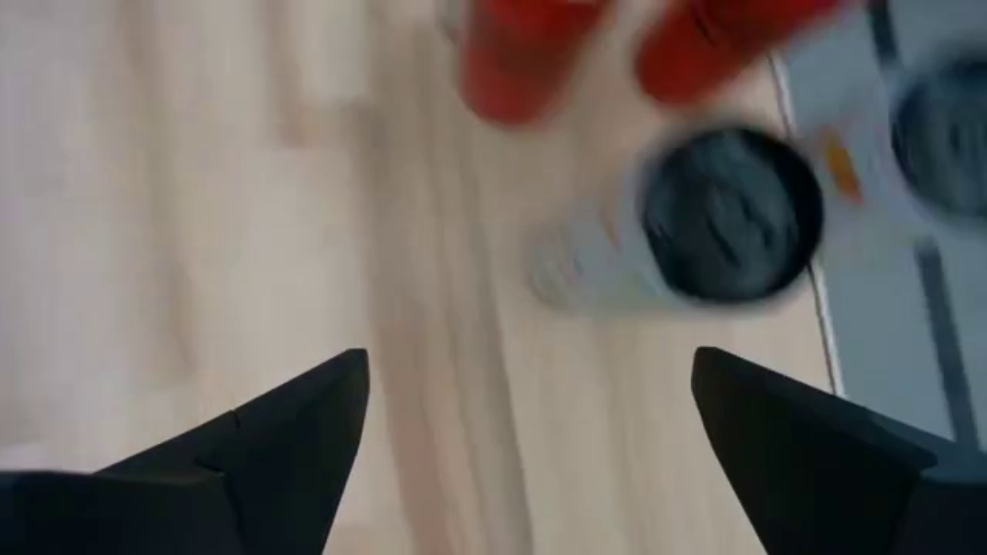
Q1. Which side of the white canned beverage at (700,236), right or left in the camera view, faces away from the red can at (526,36)?
A1. right

Q2. If grasping right here misses the white canned beverage at (700,236), should the retry be further to the left or right in the camera view?
A2. right

